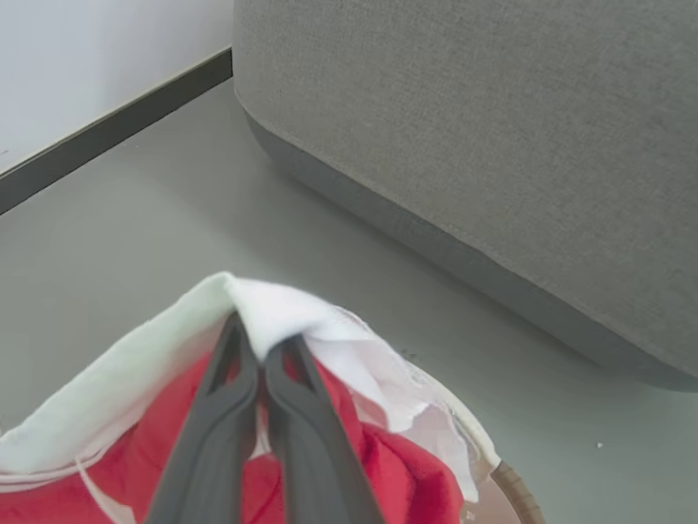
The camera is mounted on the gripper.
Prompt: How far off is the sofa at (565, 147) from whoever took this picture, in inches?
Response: 12.9

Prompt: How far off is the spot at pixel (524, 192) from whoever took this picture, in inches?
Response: 14.2

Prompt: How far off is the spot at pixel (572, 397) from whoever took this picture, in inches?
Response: 19.3

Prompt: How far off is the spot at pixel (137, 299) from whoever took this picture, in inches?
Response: 18.4

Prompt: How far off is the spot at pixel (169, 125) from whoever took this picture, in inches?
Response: 25.4

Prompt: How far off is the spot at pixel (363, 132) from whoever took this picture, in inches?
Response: 16.3

